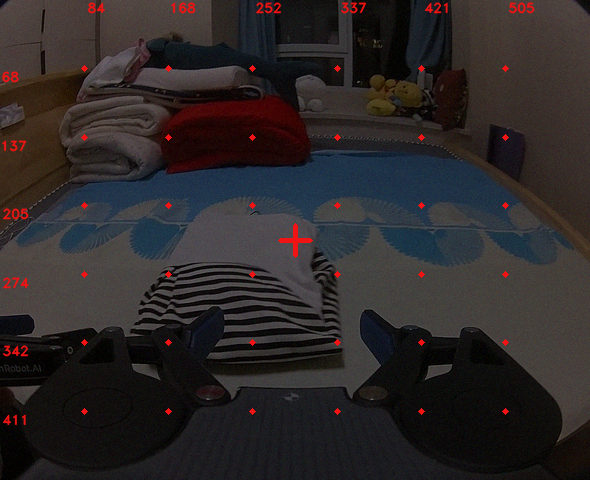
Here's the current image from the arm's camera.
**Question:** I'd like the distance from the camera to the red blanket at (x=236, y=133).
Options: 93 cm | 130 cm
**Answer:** 93 cm

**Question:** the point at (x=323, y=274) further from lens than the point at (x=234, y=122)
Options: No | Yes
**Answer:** No

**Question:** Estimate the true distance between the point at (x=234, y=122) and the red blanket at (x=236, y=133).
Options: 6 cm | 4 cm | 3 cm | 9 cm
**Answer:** 4 cm

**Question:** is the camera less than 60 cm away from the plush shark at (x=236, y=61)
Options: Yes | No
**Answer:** No

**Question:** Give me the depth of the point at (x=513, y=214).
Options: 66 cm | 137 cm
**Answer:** 66 cm

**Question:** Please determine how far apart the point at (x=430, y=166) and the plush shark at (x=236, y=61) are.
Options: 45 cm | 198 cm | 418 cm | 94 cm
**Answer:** 94 cm

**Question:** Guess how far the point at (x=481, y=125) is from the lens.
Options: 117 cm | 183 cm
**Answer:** 117 cm

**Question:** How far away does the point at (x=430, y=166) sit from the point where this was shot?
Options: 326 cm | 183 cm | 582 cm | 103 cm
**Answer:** 103 cm

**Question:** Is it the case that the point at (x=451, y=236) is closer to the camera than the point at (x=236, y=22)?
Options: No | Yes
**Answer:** Yes

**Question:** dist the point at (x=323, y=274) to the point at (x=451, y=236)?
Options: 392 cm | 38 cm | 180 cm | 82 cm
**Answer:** 38 cm

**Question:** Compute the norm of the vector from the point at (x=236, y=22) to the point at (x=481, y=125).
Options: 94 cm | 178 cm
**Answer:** 178 cm

